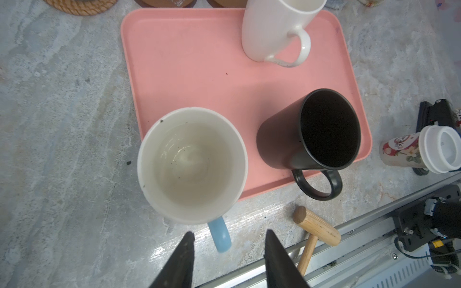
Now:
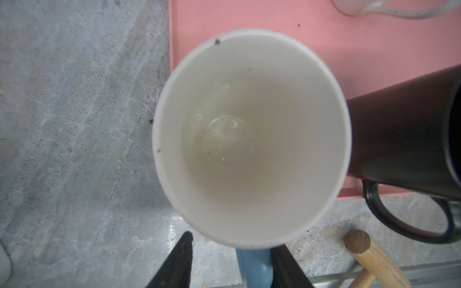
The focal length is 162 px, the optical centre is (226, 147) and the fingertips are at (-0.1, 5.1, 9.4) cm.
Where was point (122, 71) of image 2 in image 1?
[98, 130]
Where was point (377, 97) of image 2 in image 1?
[277, 116]
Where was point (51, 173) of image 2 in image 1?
[44, 226]
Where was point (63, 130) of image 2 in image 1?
[52, 187]
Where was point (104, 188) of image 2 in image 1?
[95, 226]
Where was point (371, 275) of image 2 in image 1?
[314, 236]
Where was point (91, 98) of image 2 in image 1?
[74, 155]
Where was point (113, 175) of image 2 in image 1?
[102, 214]
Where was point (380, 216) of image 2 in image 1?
[306, 191]
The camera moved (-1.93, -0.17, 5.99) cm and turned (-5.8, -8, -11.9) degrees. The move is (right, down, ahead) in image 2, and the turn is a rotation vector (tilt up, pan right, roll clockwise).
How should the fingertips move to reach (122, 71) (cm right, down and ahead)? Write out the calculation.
Match in image 1: (98, 130)
Lens distortion: small, but non-square pixels can throw off triangulation
Estimated depth ≈ 15.9 cm
Right of the camera ≈ -10.3 cm
Down from the camera ≈ -7.0 cm
Offset = (right, down, depth) - fingertips = (-10.3, -7.0, 15.9) - (-0.1, 5.1, 9.4) = (-10.2, -12.1, 6.5) cm
If I closed now, would that point be between the fingertips? no
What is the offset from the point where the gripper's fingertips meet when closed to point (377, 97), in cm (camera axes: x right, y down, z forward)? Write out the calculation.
Match in image 1: (277, 116)
Lens distortion: small
Without the rotation = (277, 116) rotated by (5.8, 8, 11.9) degrees = (312, 111)
Disparity in x = 312 - 377 = -65 px
Pixels from centre = 312 - 226 = 86 px
Depth = (focal length * move right - pixels from centre * move ahead) / disparity = (162 * (-1.93) - 86 * 5.99) / (-65) = (-312.66 - 515.14) / (-65) = -827.8 / (-65) = 12.7 cm
Right of the camera ≈ 11.8 cm
Down from the camera ≈ -3.7 cm
Offset = (right, down, depth) - fingertips = (11.8, -3.7, 12.7) - (-0.1, 5.1, 9.4) = (11.9, -8.8, 3.3) cm
If I closed now, would that point be between the fingertips? no
